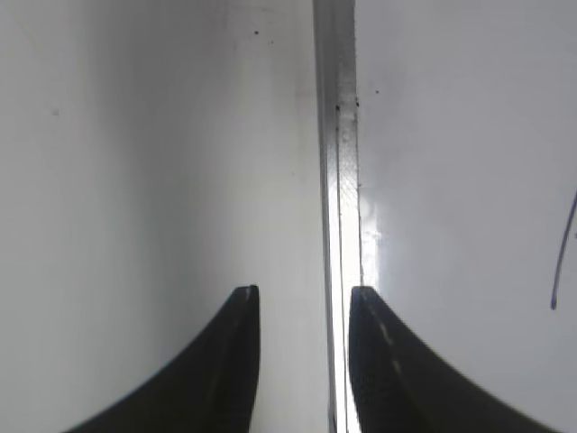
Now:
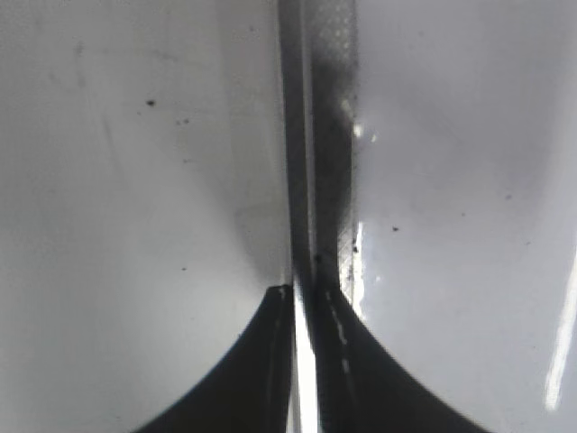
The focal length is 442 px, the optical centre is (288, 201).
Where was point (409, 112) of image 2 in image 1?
[385, 37]
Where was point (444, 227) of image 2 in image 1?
[407, 101]
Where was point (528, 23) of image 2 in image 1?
out of view
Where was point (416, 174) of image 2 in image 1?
[391, 70]
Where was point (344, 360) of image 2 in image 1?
on the gripper
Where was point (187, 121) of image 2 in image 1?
[278, 41]
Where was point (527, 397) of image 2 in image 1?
[467, 219]
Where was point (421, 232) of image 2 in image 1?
[395, 104]
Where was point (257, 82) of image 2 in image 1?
[313, 22]
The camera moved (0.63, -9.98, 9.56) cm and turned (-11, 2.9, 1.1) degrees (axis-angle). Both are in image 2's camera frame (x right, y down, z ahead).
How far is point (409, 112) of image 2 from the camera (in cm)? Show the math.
In image 1: (385, 37)
Lens distortion: small
Without the rotation = (385, 37) rotated by (11, -2.9, -1.1) degrees = (366, -68)
Parallax in y = -68 − 112 = -180 px
Pixels from centre = -68 − 201 = -269 px
Depth = (focal length × move down − pixels from centre × move ahead) / parallax = (442 × (-9.98) − (-269) × 9.56) / (-180) = (-4411.16 − (-2571.64)) / (-180) = -1839.52 / (-180) = 10.2 cm
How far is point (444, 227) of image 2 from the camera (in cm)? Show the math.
In image 1: (407, 101)
Lens distortion: small
Without the rotation = (407, 101) rotated by (11, -2.9, -1.1) degrees = (387, 6)
Parallax in y = 6 − 227 = -221 px
Pixels from centre = 6 − 201 = -195 px
Depth = (focal length × move down − pixels from centre × move ahead) / parallax = (442 × (-9.98) − (-195) × 9.56) / (-221) = (-4411.16 − (-1864.2)) / (-221) = -2546.96 / (-221) = 11.5 cm
